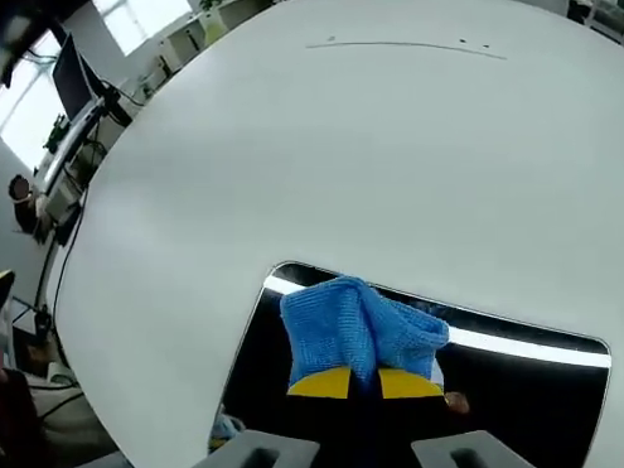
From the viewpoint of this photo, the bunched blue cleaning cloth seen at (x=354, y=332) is 10.3 cm away.
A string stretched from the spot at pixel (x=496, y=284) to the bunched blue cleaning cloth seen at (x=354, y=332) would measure 9.1 cm.
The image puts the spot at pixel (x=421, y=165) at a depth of 17.6 cm.
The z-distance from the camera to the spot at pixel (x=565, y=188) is 12.9 cm.
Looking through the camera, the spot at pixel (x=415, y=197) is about 16.6 cm away.
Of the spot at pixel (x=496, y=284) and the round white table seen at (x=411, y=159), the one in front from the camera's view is the spot at pixel (x=496, y=284).
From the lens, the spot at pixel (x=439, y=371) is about 11.1 cm away.
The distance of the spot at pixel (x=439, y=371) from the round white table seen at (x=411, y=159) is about 14.5 cm.
